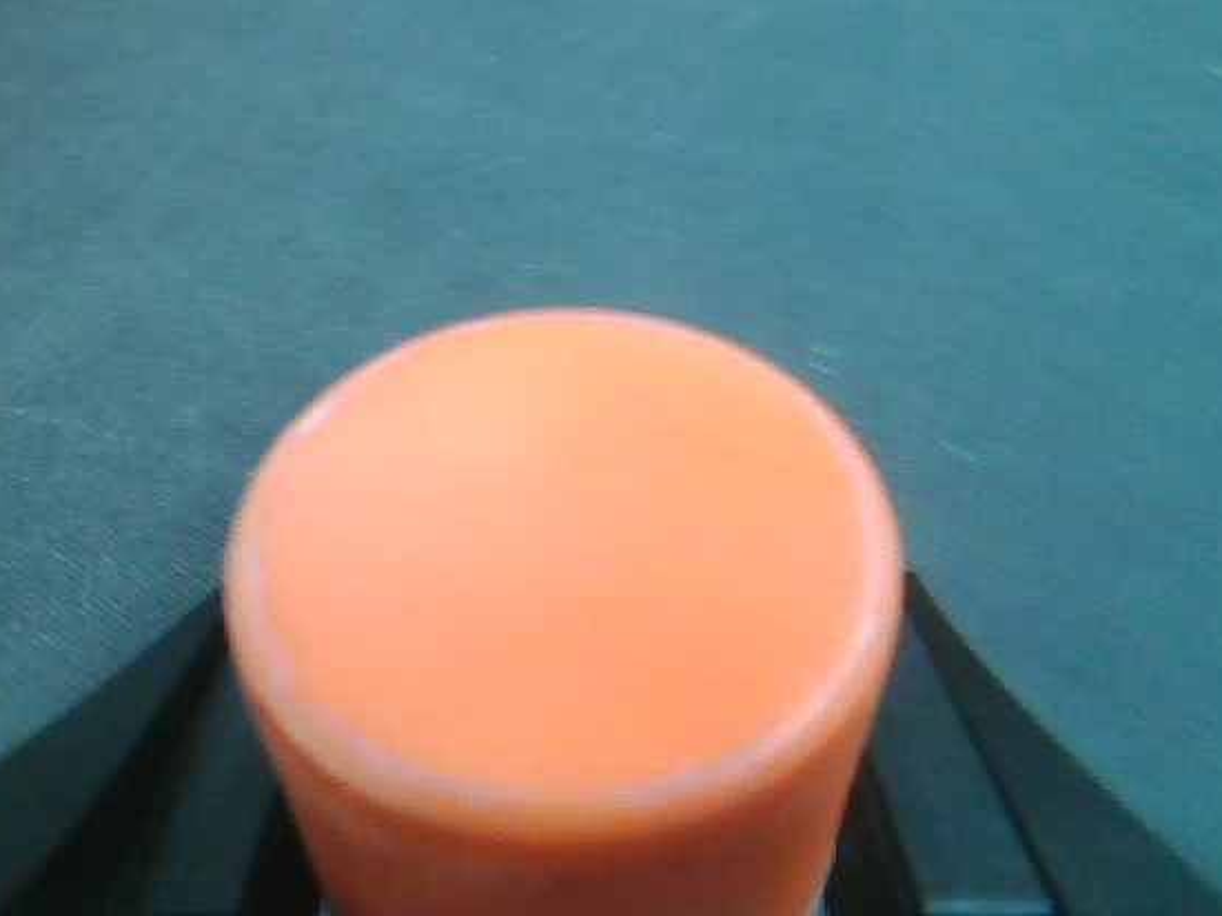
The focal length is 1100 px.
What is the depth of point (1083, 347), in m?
0.25
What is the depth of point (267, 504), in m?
0.08
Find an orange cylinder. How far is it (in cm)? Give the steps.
Location: (562, 562)
Endpoints: (225, 612), (901, 612)
Span in the image = 901 - 225 = 676 px
Physical span ≈ 4.5 cm
Depth = focal length · physical span / span in the image = 1100 · 4.5 / 676 = 7.3 cm
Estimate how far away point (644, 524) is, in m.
0.08
